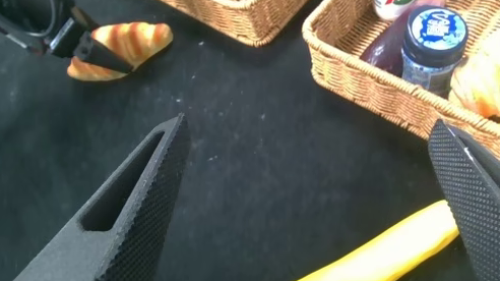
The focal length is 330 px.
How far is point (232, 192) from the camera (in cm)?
34.9
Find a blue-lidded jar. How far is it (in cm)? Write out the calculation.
Pixel: (436, 35)
Edges: (404, 41), (461, 57)
Size in pixels = sqrt((461 - 404)^2 + (57 - 41)^2) = 59 px
Actual size ≈ 4.7 cm
Depth = focal length * actual size / size in pixels = 330 * 4.7 / 59 = 26.3 cm
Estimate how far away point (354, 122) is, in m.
0.350
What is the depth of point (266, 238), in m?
0.317
